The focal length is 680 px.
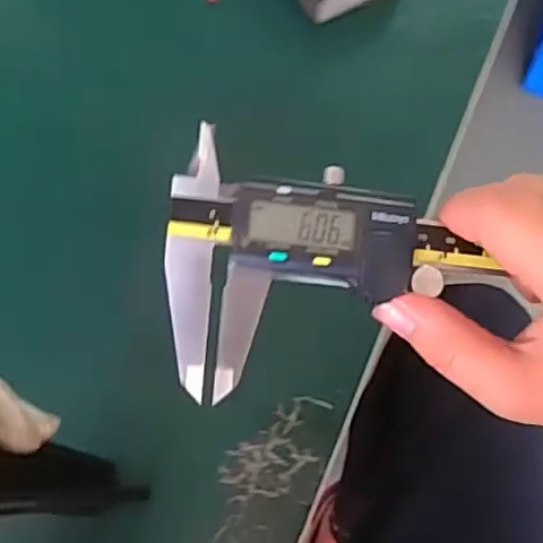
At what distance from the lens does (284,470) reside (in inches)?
13.79

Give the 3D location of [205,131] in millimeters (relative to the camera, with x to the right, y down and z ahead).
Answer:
(-21, -45, 224)

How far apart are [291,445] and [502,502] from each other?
0.788 feet

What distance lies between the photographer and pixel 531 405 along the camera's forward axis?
212 mm

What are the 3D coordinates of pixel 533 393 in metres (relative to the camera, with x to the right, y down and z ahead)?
(0.084, 0.039, 0.211)

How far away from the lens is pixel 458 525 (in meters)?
0.496

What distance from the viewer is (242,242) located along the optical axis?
213 mm

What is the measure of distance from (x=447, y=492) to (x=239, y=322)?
352 mm

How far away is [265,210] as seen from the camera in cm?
21.6

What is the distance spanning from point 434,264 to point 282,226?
0.054m

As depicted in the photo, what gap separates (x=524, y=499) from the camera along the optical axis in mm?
510

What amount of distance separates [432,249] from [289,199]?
0.053 metres

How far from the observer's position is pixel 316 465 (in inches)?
13.75

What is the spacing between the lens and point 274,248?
21.4cm

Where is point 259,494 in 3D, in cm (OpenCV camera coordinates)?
(-0.5, 11.4, 34.5)

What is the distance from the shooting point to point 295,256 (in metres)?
0.215
